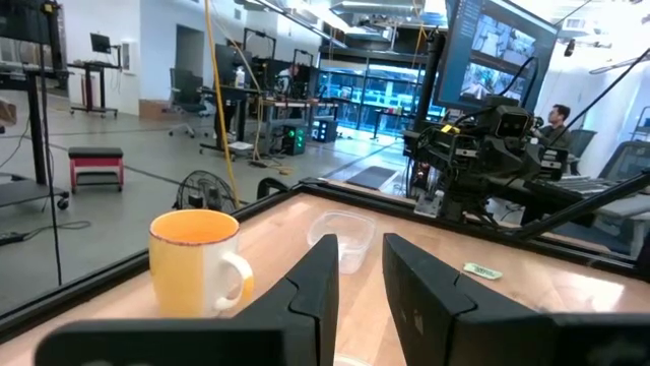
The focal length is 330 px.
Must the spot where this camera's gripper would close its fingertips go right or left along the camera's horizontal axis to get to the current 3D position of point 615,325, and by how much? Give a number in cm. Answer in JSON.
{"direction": "right", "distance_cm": 2.1}

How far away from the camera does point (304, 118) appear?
5550mm

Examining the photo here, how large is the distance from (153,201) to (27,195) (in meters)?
0.81

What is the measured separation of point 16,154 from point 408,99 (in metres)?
5.16

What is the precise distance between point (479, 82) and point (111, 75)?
20.339ft

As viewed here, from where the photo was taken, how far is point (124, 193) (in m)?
2.88

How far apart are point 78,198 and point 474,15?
3.01 meters

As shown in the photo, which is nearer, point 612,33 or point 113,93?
point 612,33

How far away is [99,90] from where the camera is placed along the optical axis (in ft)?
18.45

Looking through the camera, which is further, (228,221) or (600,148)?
(600,148)

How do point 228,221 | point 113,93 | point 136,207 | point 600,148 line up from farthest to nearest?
1. point 113,93
2. point 600,148
3. point 136,207
4. point 228,221

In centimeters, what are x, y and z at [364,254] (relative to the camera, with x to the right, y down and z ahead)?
(5.7, 10.6, 51.2)

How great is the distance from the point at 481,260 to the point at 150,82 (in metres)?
6.39

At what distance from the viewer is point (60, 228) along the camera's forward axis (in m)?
2.15

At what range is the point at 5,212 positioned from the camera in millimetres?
2229

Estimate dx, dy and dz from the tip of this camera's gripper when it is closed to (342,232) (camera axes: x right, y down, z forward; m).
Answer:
(0.018, 0.065, 0.496)

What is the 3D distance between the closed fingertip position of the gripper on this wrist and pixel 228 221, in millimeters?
275

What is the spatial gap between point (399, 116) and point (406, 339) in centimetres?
584.0

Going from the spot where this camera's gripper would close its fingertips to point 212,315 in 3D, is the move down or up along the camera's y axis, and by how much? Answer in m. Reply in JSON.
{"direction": "down", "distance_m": 0.111}

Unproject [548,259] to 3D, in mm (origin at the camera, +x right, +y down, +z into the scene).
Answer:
(428, 141, 631)

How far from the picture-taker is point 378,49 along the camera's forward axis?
5.64 m

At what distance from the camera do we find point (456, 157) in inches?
22.62

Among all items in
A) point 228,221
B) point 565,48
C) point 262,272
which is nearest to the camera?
point 228,221

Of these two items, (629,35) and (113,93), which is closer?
(629,35)

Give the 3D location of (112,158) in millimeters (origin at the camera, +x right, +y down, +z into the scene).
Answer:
(-1893, -251, 2865)

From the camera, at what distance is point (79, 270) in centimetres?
175.1

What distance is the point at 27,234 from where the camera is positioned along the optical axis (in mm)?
2013
